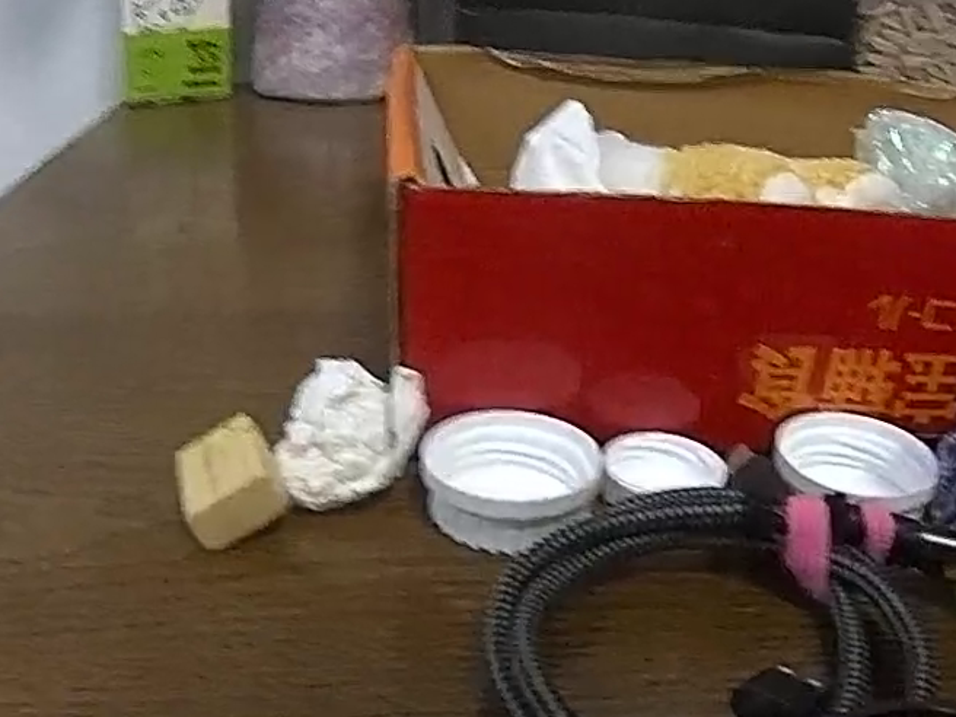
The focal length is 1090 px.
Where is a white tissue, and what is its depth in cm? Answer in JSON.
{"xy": [350, 430], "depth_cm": 25.2}
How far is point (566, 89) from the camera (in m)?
0.448
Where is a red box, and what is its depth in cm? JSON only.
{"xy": [601, 311], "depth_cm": 25.7}
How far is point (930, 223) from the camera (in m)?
0.249
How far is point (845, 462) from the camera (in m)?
0.256
